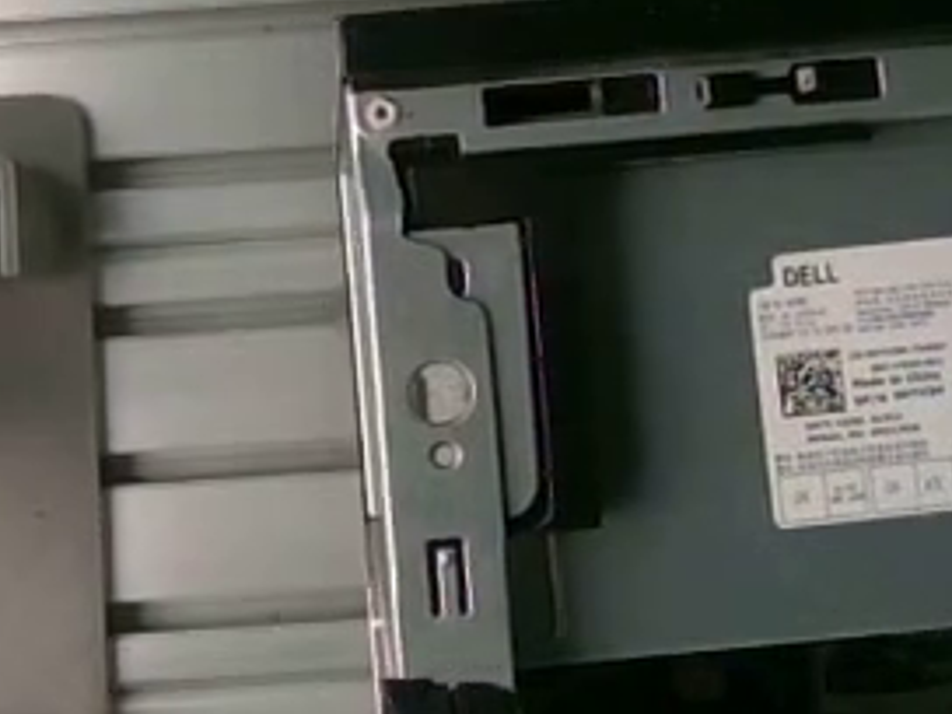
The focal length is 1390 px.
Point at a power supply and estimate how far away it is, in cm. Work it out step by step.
Position in the image: (932, 404)
Edges: (897, 126), (943, 624)
Apparent span = sqrt((943 - 897)^2 + (624 - 126)^2) = 500 px
Physical span ≈ 7.8 cm
Depth = focal length * physical span / apparent span = 1390 * 7.8 / 500 = 21.7 cm
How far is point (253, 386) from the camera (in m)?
0.37
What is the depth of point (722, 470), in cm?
21.5
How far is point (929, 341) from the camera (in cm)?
21.7
